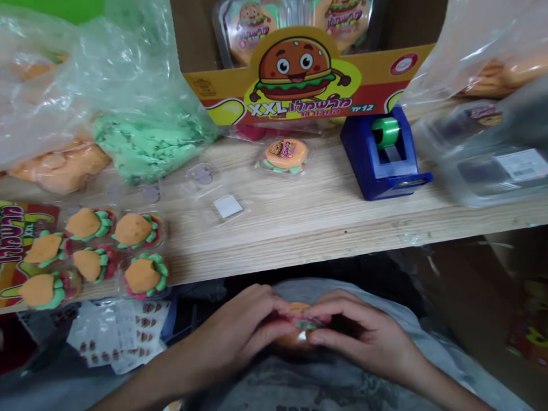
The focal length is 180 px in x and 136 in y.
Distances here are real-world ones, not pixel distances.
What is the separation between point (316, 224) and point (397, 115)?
20.5cm

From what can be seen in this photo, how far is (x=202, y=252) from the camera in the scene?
0.286m

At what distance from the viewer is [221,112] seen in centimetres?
19.1

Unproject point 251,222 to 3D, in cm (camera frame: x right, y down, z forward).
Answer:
(-3.6, 3.5, 28.3)

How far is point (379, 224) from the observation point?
0.247m

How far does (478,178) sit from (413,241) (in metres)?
0.122

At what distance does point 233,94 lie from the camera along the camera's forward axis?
0.165m

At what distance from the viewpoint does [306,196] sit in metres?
0.275

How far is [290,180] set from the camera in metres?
0.288

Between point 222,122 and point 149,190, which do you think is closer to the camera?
point 222,122

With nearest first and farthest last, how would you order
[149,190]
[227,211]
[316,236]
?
[316,236]
[227,211]
[149,190]

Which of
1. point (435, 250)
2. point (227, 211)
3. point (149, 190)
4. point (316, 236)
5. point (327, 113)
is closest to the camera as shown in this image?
point (327, 113)

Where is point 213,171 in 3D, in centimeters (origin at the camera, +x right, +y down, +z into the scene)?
(-10.5, -7.8, 31.3)

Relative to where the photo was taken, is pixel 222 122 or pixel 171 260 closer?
pixel 222 122

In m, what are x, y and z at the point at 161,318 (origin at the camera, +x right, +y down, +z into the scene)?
(-0.344, 0.460, 0.556)

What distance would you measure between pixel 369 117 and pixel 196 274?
37.6 cm

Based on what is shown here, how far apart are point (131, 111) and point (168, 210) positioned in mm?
201

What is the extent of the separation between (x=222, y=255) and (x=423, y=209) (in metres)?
0.299

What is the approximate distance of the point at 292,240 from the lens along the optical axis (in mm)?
262

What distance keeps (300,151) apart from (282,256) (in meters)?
0.199

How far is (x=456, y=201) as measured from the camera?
23.0cm

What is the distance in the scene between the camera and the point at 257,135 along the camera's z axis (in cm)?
30.5

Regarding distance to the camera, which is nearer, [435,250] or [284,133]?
[284,133]
